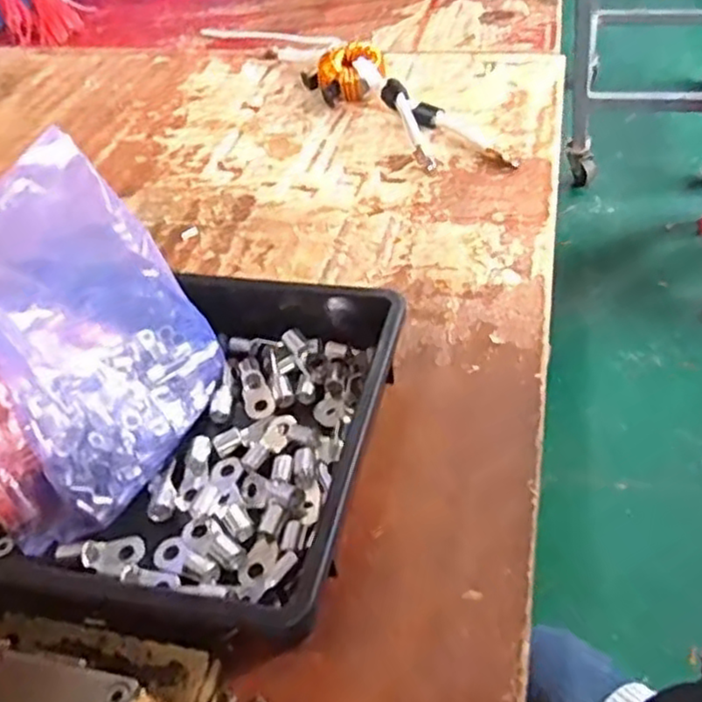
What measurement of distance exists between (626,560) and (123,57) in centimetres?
111.0

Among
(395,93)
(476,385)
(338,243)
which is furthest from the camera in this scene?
(395,93)

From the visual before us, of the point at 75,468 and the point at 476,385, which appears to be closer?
the point at 75,468

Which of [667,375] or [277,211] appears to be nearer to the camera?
[277,211]

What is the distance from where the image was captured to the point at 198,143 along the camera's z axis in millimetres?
807

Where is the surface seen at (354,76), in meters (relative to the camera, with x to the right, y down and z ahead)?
(0.005, -0.326, 0.793)

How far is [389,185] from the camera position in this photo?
701 millimetres

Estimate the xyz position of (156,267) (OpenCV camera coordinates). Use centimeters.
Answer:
(-13.3, -6.0, 49.9)

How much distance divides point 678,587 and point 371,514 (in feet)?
2.923

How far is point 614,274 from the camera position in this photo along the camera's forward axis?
4.988 ft

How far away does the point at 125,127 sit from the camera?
0.852 metres

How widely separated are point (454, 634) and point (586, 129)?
156.1cm

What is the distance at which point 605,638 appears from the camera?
105.6 centimetres

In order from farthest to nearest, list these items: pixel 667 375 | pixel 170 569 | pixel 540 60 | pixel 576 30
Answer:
pixel 576 30
pixel 667 375
pixel 540 60
pixel 170 569

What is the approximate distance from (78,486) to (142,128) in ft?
1.669

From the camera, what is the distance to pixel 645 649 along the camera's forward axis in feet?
3.464

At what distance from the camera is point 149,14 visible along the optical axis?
1.106 metres

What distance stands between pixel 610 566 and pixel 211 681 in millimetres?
894

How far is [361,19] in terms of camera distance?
3.256 feet

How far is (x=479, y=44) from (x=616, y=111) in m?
0.971

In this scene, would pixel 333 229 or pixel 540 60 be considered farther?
pixel 540 60

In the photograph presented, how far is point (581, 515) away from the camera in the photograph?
1.160m

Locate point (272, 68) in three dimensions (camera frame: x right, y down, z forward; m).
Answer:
(-0.102, -0.376, 0.903)
